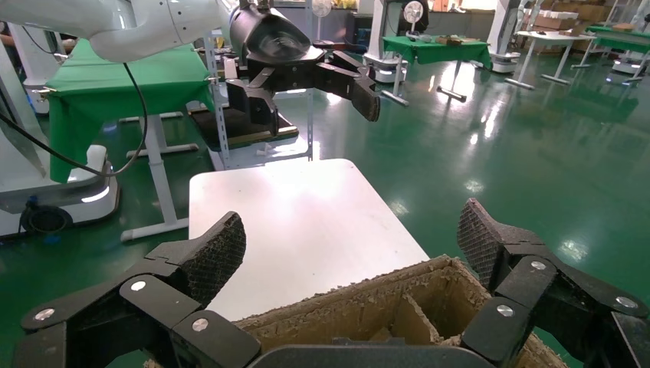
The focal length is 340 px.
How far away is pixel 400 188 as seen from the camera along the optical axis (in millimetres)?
2319

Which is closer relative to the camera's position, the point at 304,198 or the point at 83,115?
the point at 304,198

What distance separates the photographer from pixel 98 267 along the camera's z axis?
4.943 ft

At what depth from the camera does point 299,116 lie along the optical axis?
3.17m

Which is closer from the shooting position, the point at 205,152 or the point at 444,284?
the point at 444,284

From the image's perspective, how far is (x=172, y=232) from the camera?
1.70 meters

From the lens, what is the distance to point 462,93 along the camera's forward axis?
4109 millimetres

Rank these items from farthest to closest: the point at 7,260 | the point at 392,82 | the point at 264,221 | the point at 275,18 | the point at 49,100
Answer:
the point at 392,82 > the point at 7,260 > the point at 49,100 > the point at 264,221 > the point at 275,18

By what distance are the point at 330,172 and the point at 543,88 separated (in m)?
4.46

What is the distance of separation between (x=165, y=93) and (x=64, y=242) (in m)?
0.98

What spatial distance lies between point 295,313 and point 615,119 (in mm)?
4461

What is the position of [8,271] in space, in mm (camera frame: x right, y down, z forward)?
(-1419, 371, 1477)

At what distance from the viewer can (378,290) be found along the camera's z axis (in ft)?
1.38

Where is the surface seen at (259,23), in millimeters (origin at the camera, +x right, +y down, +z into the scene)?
(-69, -167, 339)

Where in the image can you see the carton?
(345, 300)

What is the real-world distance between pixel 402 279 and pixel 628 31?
6232 mm

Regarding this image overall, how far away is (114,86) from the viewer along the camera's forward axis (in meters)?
1.23

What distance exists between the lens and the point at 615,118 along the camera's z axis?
352.0 cm
